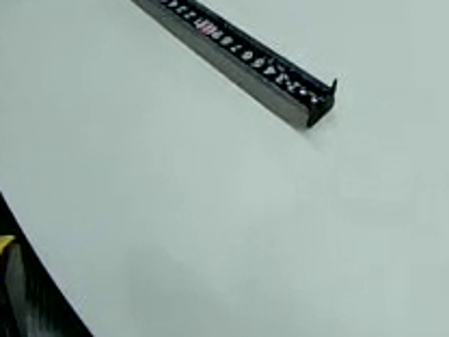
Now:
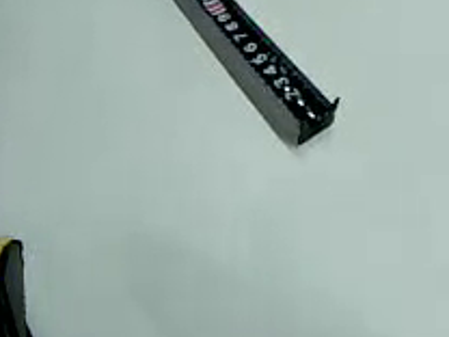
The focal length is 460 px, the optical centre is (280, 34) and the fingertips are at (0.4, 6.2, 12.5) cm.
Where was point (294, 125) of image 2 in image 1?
[302, 111]
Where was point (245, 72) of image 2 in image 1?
[246, 75]
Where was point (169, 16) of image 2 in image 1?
[162, 42]
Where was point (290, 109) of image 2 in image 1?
[295, 98]
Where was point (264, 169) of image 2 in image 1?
[274, 158]
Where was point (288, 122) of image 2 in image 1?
[295, 109]
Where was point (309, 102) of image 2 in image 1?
[311, 90]
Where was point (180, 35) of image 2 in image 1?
[176, 56]
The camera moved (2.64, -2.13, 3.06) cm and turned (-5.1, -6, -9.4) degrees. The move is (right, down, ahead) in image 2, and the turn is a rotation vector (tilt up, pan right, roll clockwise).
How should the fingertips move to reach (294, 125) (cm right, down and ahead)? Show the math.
Same point in image 1: (302, 111)
Lens distortion: small
With the camera's turn undone = (302, 111) rotated by (5.1, 6, 9.4) degrees = (340, 77)
Parallax in y = 77 − 125 = -48 px
Pixels from centre = 77 − 34 = 43 px
Depth = (focal length × move down − pixels from centre × move ahead) / parallax = (460 × (-2.13) − 43 × 3.06) / (-48) = (-979.8 − 131.58) / (-48) = -1111.38 / (-48) = 23.2 cm
Right of the camera = (x − centre x) × depth / focal length = (294 − 280) × 23.2 / 460 = 0.7 cm
Down from the camera = (y − centre y) × depth / focal length = (125 − 34) × 23.2 / 460 = 4.6 cm
Offset = (right, down, depth) − fingertips = (0.7, 4.6, 23.2) − (0.4, 6.2, 12.5) = (0.3, -1.6, 10.7) cm
Between the fingers? no
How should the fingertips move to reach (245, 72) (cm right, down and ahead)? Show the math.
Same point in image 1: (246, 75)
Lens distortion: small
With the camera's turn undone = (246, 75) rotated by (5.1, 6, 9.4) degrees = (291, 32)
Parallax in x = 291 − 245 = 46 px
Pixels from centre = 291 − 280 = 11 px
Depth = (focal length × move right − pixels from centre × move ahead) / parallax = (460 × 2.64 − 11 × 3.06) / 46 = (1214.4 − 33.66) / 46 = 1180.74 / 46 = 25.7 cm
Right of the camera = (x − centre x) × depth / focal length = (245 − 280) × 25.7 / 460 = -2.0 cm
Down from the camera = (y − centre y) × depth / focal length = (72 − 34) × 25.7 / 460 = 2.1 cm
Offset = (right, down, depth) − fingertips = (-2.0, 2.1, 25.7) − (0.4, 6.2, 12.5) = (-2.4, -4.1, 13.2) cm
Between the fingers? no
